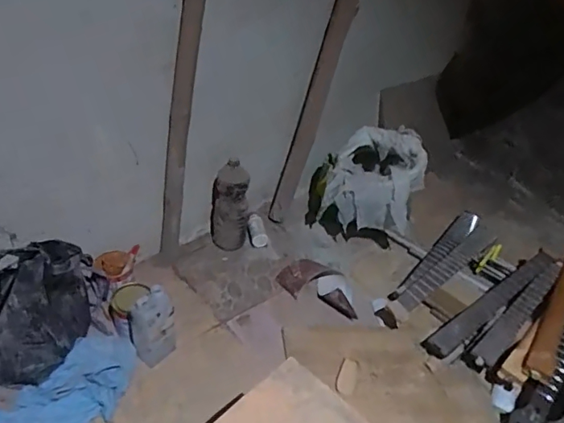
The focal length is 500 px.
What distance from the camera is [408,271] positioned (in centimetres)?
160.6

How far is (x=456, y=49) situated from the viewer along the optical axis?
1894mm

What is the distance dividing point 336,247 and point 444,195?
544 mm

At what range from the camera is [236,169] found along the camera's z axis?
1.438 metres

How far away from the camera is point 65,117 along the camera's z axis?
1072mm

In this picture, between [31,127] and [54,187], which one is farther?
[54,187]

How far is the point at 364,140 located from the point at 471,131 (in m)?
0.713

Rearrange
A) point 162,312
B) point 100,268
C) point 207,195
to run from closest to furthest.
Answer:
1. point 162,312
2. point 100,268
3. point 207,195

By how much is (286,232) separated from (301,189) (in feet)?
0.544

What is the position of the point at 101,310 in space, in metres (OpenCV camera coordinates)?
(-0.498, 0.275, 1.345)

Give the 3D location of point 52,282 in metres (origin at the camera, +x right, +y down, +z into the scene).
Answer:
(-0.519, 0.161, 1.094)

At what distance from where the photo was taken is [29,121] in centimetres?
105.7

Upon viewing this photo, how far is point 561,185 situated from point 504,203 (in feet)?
0.631

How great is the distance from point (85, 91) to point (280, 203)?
0.827m

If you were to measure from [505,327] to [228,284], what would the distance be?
75.1 centimetres

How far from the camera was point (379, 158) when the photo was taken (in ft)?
5.274

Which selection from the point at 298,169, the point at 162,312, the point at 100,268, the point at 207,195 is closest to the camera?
the point at 162,312

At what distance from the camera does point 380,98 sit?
190.2 cm

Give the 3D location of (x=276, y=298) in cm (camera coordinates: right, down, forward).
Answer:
(-1.7, 25.3, 144.5)

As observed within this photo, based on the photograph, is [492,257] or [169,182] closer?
[169,182]

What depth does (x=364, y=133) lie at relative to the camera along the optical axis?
1.562m

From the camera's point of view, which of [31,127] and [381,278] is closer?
[31,127]

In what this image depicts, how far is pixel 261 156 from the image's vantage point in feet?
5.241
